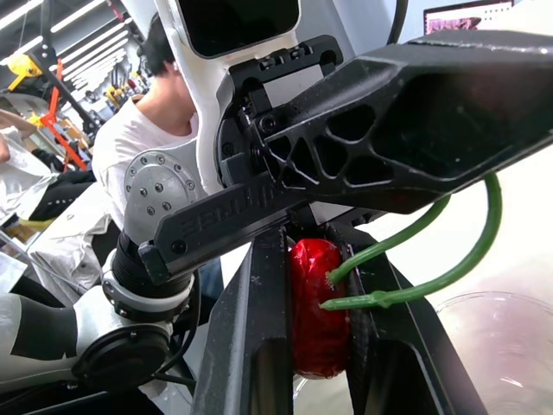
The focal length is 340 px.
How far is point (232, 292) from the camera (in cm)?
6.4
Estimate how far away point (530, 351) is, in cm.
22.6
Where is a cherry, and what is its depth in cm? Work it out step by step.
Pixel: (317, 306)
Endpoints: (317, 239), (322, 377)
Apparent size = √((322 − 317)² + (377 − 239)²) = 138 px
Real size ≈ 2.8 cm
Depth = focal length × real size / apparent size = 340 × 2.8 / 138 = 6.9 cm
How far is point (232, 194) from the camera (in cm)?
10.0
